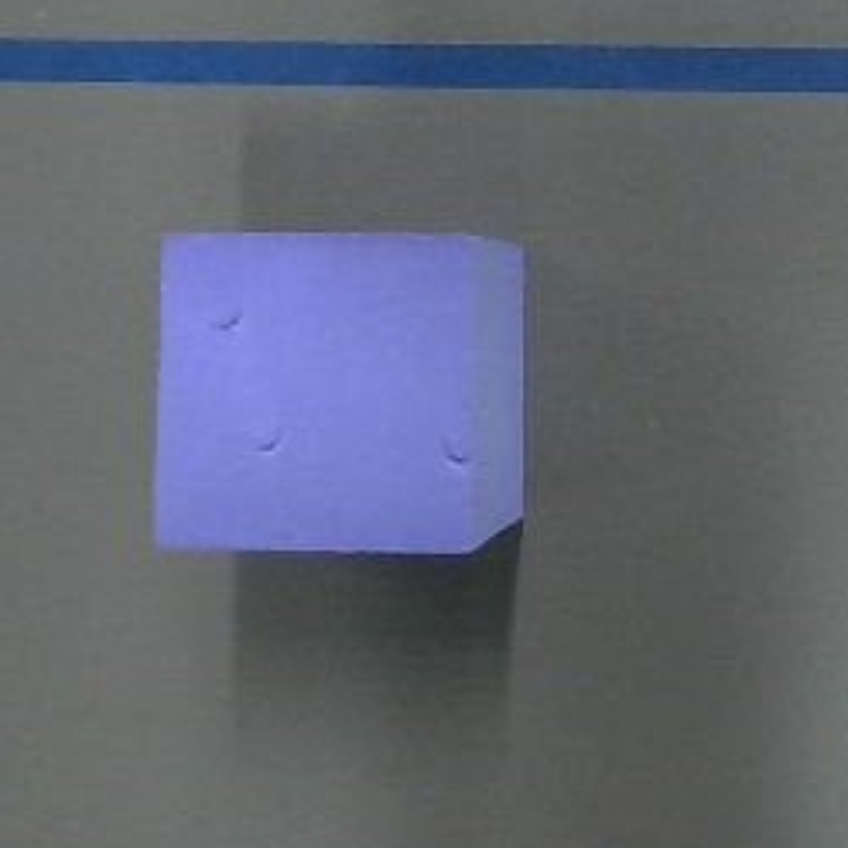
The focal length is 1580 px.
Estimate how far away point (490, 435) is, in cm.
31.5
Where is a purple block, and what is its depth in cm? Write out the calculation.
Pixel: (336, 371)
Opposite edges: (159, 393), (521, 393)
Size in the image = 521 - 159 = 362 px
Real size ≈ 7.4 cm
Depth = focal length * real size / size in the image = 1580 * 7.4 / 362 = 32.3 cm
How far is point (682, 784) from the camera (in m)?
0.35
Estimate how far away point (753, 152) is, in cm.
35.5
